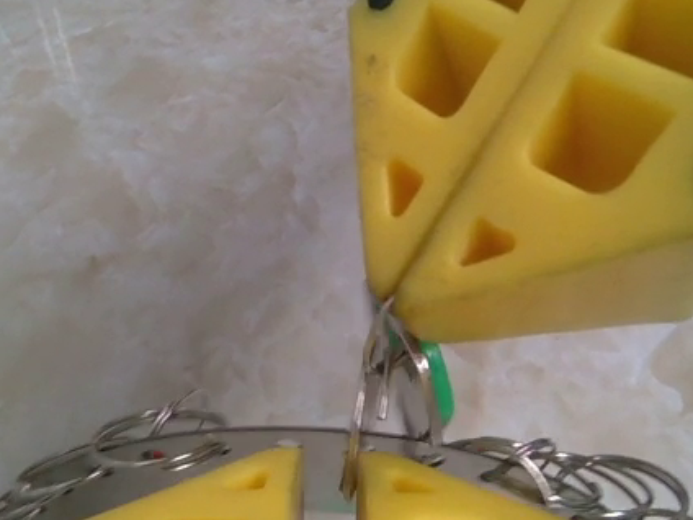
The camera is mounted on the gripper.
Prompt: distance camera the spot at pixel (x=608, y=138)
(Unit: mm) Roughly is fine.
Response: 68 millimetres

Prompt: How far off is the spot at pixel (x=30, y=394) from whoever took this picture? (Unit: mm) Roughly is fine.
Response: 270 millimetres

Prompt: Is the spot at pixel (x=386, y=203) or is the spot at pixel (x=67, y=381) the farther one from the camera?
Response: the spot at pixel (x=67, y=381)

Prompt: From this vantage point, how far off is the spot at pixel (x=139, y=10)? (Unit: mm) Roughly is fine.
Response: 493 millimetres

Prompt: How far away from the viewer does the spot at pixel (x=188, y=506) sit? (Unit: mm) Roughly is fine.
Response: 73 millimetres

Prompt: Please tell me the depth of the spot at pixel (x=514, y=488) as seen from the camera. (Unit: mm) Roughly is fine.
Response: 249 millimetres

